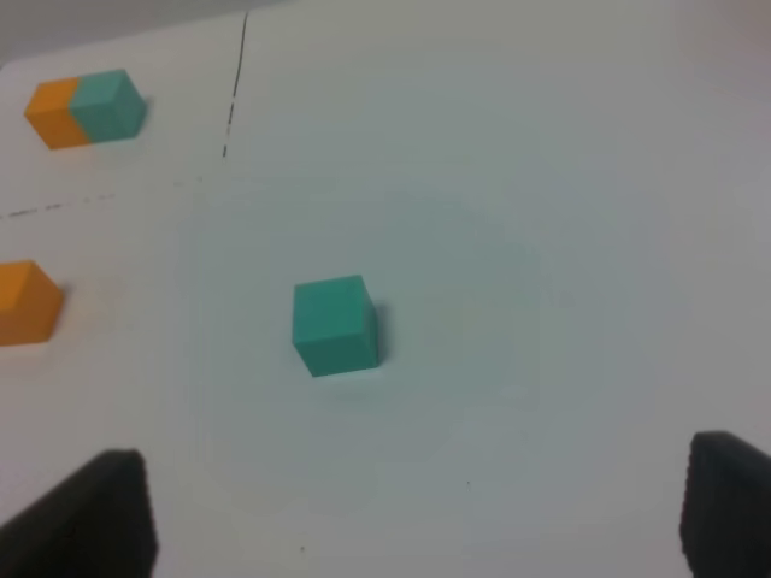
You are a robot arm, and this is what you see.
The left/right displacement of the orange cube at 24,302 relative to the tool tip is 23 cm left.
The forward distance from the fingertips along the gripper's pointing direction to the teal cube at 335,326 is 26 cm.
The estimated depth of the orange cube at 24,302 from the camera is 47 cm.
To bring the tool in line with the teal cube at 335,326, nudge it left.
